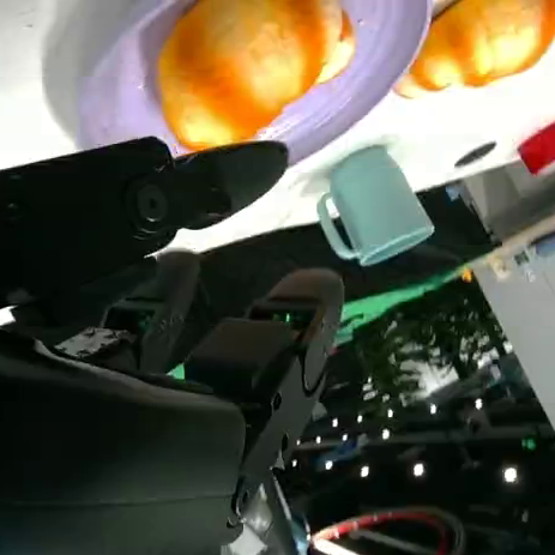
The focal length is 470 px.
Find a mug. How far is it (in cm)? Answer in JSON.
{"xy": [385, 218], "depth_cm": 43.3}
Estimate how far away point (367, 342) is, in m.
4.137
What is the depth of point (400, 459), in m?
4.193
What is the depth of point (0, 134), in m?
0.234
